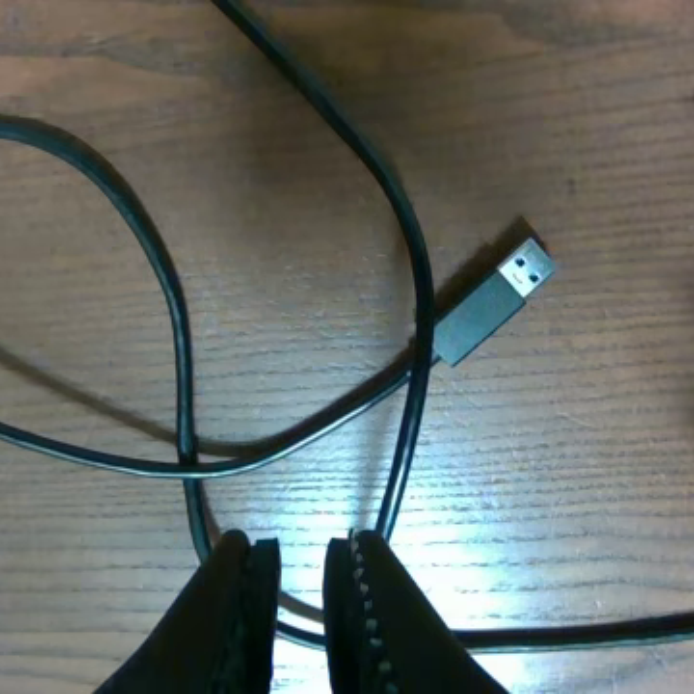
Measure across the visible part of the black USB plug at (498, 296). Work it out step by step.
True size ≈ 4.1 cm
Opposite edges: (436, 353), (546, 253)
Size in the image = sqrt((546 - 436)^2 + (353 - 253)^2) = 149 px
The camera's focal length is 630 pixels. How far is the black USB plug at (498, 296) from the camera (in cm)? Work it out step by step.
Depth = focal length * true size / size in the image = 630 * 4.1 / 149 = 17.3 cm
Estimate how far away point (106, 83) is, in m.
0.174
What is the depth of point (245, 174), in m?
0.176
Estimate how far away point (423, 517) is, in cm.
18.9
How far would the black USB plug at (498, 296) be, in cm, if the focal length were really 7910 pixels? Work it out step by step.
Depth = focal length * true size / size in the image = 7910 * 4.1 / 149 = 217.7 cm
